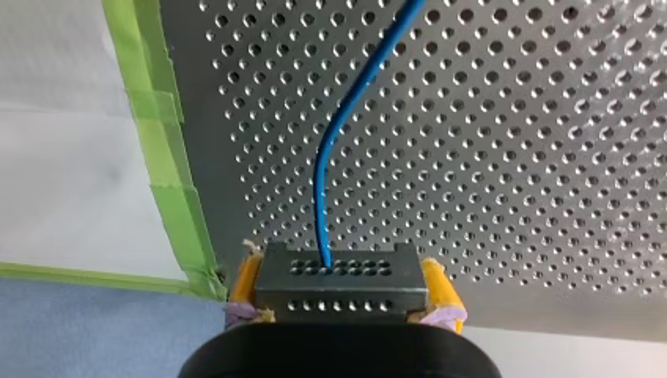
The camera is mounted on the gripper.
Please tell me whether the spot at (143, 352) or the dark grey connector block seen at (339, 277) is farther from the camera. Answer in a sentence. Measured from the camera, the farther of the spot at (143, 352) and the dark grey connector block seen at (339, 277) is the spot at (143, 352).
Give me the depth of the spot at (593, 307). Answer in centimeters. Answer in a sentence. From the lens, the spot at (593, 307) is about 42.1 centimeters away.
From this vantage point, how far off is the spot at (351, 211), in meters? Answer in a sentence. The distance from the camera to the spot at (351, 211) is 0.405 meters.
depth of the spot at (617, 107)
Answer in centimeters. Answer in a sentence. The distance from the camera to the spot at (617, 107) is 31.3 centimeters.
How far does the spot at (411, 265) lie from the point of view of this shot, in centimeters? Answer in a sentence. The camera sees the spot at (411, 265) at a depth of 12.9 centimeters.
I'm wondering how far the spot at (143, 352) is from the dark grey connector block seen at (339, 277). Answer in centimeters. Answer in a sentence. A straight line from the dark grey connector block seen at (339, 277) to the spot at (143, 352) would be 60.9 centimeters long.
